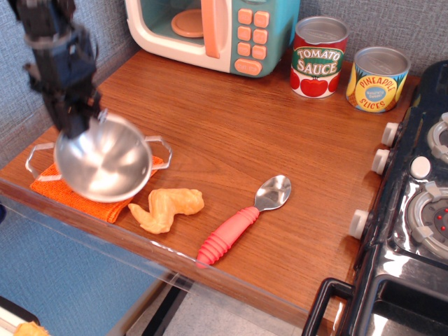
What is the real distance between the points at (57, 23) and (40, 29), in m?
0.01
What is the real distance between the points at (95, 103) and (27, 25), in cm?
8.3
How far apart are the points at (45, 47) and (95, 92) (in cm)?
5.4
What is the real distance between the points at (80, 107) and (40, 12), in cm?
9.0
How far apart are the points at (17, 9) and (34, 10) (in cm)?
2.2
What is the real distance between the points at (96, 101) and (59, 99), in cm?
5.5
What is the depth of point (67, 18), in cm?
36.4
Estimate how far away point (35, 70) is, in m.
0.41
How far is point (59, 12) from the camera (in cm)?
36.1
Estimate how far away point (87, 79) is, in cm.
39.9
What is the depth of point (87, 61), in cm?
40.3
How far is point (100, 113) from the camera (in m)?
0.39
